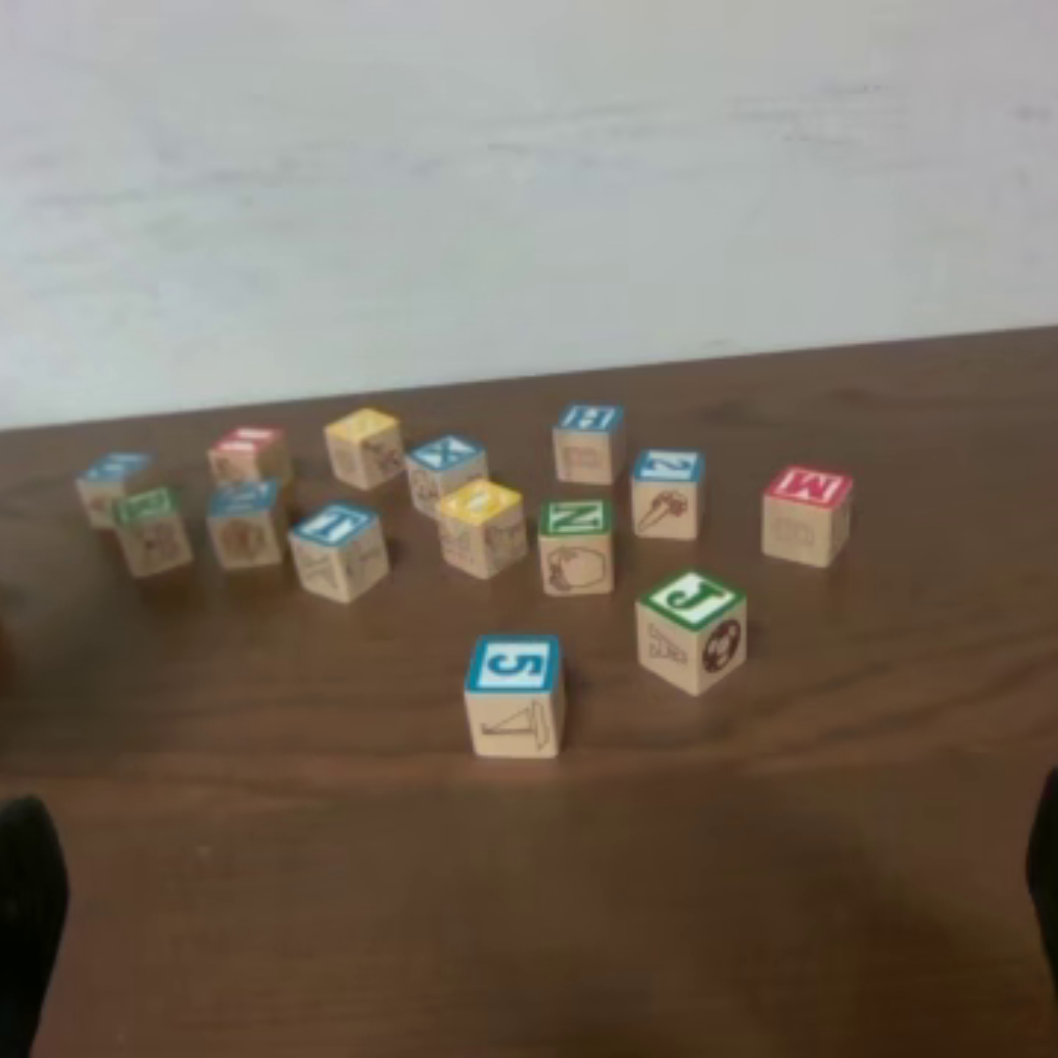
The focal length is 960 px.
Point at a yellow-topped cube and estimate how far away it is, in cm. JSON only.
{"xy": [362, 439], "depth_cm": 49.7}
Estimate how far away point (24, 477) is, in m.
0.57
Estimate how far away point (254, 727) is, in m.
0.36
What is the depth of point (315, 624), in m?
0.41
